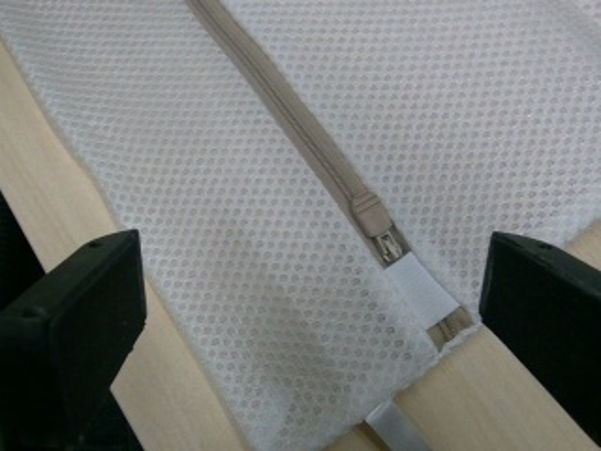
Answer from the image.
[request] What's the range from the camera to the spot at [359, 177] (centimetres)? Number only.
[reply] 15.6
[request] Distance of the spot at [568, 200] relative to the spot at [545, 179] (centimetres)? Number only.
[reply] 1.1
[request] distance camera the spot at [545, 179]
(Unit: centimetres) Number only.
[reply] 15.5
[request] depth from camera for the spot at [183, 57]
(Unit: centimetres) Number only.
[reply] 16.6
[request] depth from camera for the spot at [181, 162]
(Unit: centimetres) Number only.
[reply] 15.9
